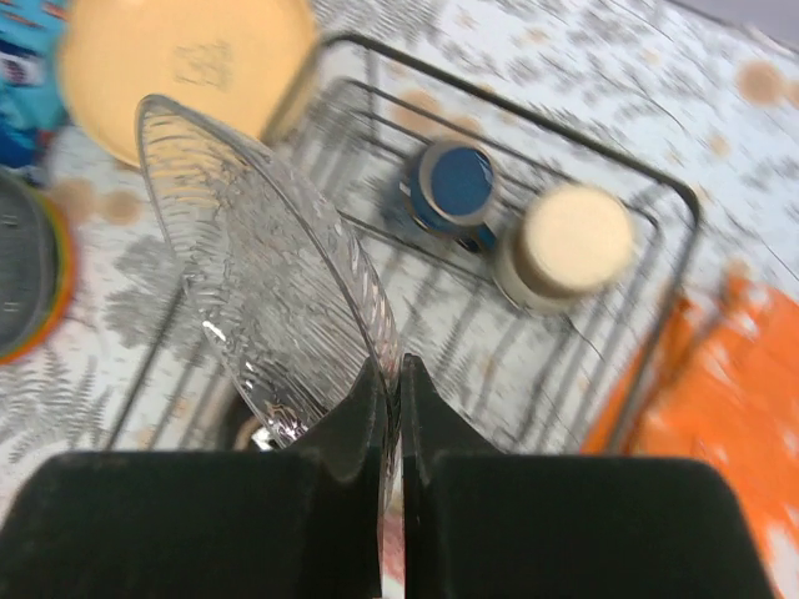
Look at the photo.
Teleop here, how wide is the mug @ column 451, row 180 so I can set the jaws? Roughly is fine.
Best guess: 6 centimeters.

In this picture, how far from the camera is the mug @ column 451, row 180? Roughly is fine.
It's about 29 centimeters away.

